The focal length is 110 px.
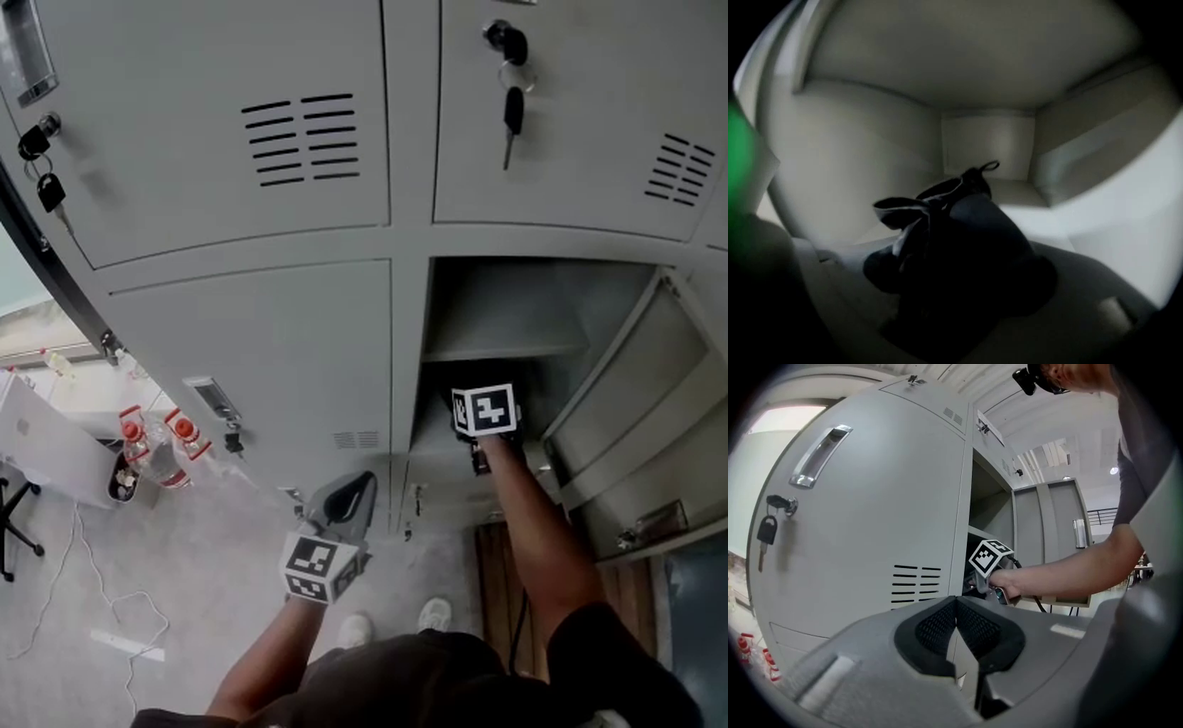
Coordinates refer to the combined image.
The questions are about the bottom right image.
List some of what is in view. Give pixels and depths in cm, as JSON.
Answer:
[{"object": "closed door", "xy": [869, 542], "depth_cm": 10.0}]

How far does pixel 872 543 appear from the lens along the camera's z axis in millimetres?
102

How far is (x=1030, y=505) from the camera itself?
336 millimetres

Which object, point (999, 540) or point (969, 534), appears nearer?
point (969, 534)

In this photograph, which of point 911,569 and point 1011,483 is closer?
point 911,569

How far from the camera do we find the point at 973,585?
0.854 feet

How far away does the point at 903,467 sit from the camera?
4.87 inches

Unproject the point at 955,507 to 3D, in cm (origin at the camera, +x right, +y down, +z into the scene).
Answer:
(0.1, -6.5, 18.2)

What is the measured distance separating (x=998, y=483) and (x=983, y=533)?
0.739 ft

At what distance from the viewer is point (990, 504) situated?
0.49m

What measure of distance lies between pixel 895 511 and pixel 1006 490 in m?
0.43

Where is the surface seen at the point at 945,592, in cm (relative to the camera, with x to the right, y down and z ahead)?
(-1.4, 7.3, 16.0)

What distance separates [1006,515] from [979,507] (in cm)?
16.9

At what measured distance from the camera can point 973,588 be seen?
10.35 inches

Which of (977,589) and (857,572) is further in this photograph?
(977,589)

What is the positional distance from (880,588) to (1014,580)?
238mm

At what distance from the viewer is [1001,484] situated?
36.1 centimetres

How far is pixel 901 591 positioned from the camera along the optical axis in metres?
0.12
